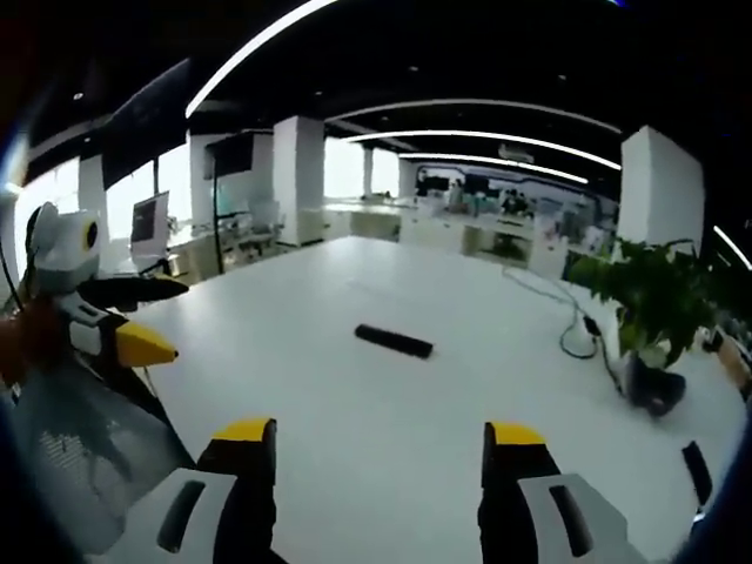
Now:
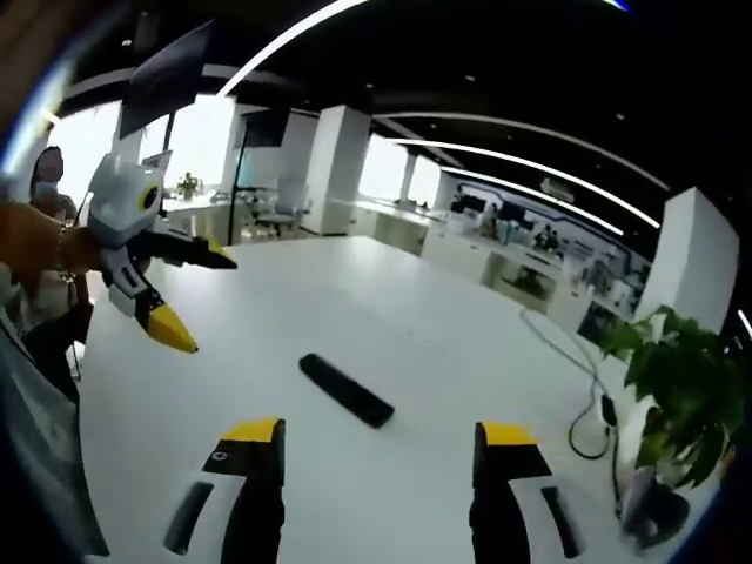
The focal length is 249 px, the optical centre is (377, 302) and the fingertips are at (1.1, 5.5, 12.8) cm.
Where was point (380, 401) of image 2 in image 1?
[421, 342]
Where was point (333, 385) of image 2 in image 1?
[384, 339]
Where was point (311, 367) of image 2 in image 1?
[365, 332]
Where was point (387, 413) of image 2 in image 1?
[429, 348]
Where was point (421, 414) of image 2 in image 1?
[453, 346]
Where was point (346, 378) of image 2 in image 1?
[391, 333]
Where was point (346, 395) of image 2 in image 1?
[396, 342]
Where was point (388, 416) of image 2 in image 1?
[430, 350]
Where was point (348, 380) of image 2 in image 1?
[393, 334]
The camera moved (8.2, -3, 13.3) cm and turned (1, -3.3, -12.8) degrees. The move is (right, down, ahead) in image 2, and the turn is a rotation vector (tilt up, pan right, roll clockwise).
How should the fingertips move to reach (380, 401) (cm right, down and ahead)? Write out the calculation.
Match in image 1: (421, 342)
Lens distortion: small
With the camera's turn undone = (421, 342) rotated by (-1, 3.3, 12.8) degrees = (425, 357)
Parallax in x = 425 − 380 = 45 px
Pixels from centre = 425 − 377 = 48 px
Depth = (focal length × move right − pixels from centre × move ahead) / parallax = (249 × 8.2 − 48 × 13.3) / 45 = (2041.8 − 638.4) / 45 = 1403.4 / 45 = 31.2 cm
Right of the camera ≈ 0.4 cm
Down from the camera ≈ 13.0 cm
Offset = (right, down, depth) − fingertips = (0.4, 13.0, 31.2) − (1.1, 5.5, 12.8) = (-0.7, 7.5, 18.4) cm
Between the fingers? no
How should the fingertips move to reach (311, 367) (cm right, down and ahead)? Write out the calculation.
Match in image 1: (365, 332)
Lens distortion: small
With the camera's turn undone = (365, 332) rotated by (-1, 3.3, 12.8) degrees = (372, 335)
Parallax in x = 372 − 311 = 61 px
Pixels from centre = 372 − 377 = -5 px
Depth = (focal length × move right − pixels from centre × move ahead) / parallax = (249 × 8.2 − (-5) × 13.3) / 61 = (2041.8 − (-66.5)) / 61 = 2108.3 / 61 = 34.6 cm
Right of the camera ≈ -9.6 cm
Down from the camera ≈ 9.4 cm
Offset = (right, down, depth) − fingertips = (-9.6, 9.4, 34.6) − (1.1, 5.5, 12.8) = (-10.7, 3.9, 21.8) cm
Between the fingers? no
